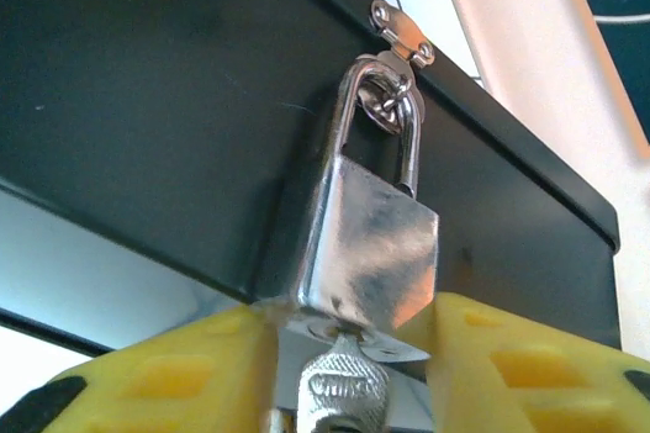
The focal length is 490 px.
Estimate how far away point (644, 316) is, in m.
0.45
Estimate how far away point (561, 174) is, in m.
0.16
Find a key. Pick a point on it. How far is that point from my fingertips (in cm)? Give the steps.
Where the fingertips would meet: at (348, 324), depth ~ 9.3 cm
Key: at (344, 387), depth ~ 7.5 cm
Forward = object depth - fingertip depth = 7.5 - 9.3 = -1.8 cm
Right of the fingertips ~ -0.1 cm
Down from the fingertips ~ 0.3 cm
Distance = sqrt(forward**2 + right**2 + down**2) = sqrt((-1.8)**2 + (-0.1)**2 + 0.3**2) = 1.8 cm
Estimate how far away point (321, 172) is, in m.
0.09
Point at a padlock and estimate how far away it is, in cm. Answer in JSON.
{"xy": [370, 244], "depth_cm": 8.3}
